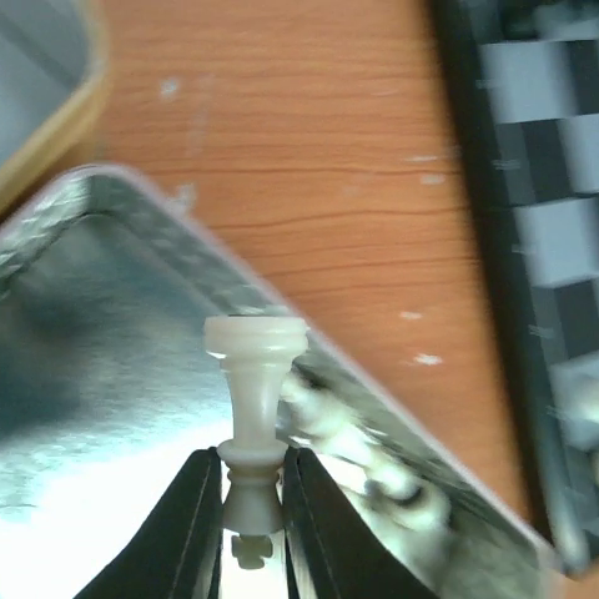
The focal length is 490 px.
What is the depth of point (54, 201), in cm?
10.7
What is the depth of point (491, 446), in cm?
19.4
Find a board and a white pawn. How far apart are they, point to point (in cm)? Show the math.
Board: pixel (548, 80), depth ≈ 19.4 cm
White pawn: pixel (255, 348), depth ≈ 8.5 cm
Difference in the image plane ≈ 15.4 cm
Depth difference = 19.4 − 8.5 = 10.9 cm
Total distance = √(difference in the image plane² + depth difference²) = √(15.4² + 10.9²) = 18.9 cm
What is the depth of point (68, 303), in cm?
14.6
